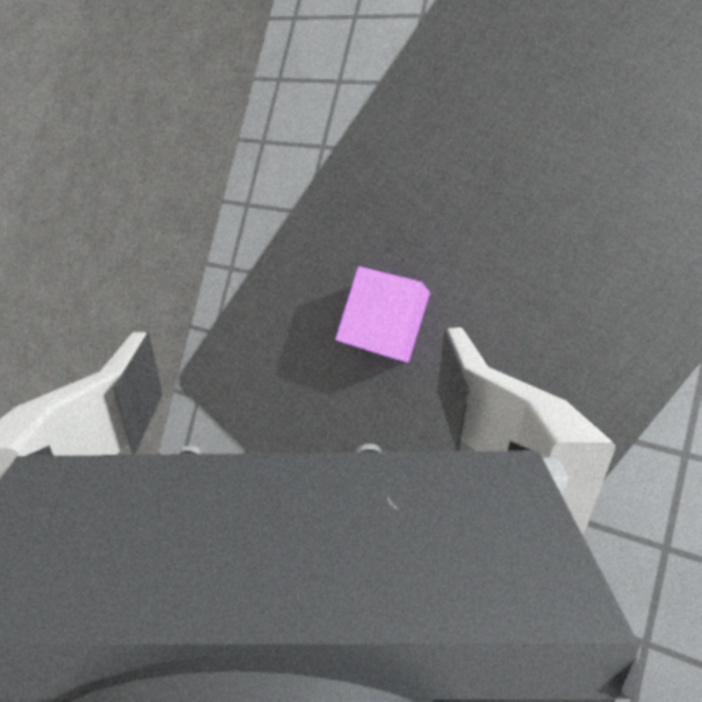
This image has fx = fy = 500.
The remaining forward travel before the fingers are even with the block is 13.2 centimeters.
The block is positioned to the gripper's right.
With the gripper as reference, the spot at x=577, y=8 sits to the right.
The TCP must translate sideways to align with the spot at x=317, y=305, by 0.3 centimeters to the right.
The displacement from the fingertips to the spot at x=577, y=139 in the end-effector frame is 16.0 centimeters to the right, 3.3 centimeters up and 19.0 centimeters forward.
As shown by the wrist cam, the gripper reaches the spot at x=577, y=8 in aim by moving up.
The along-axis distance from the fingertips to the spot at x=577, y=8 works out to 24.0 centimeters.
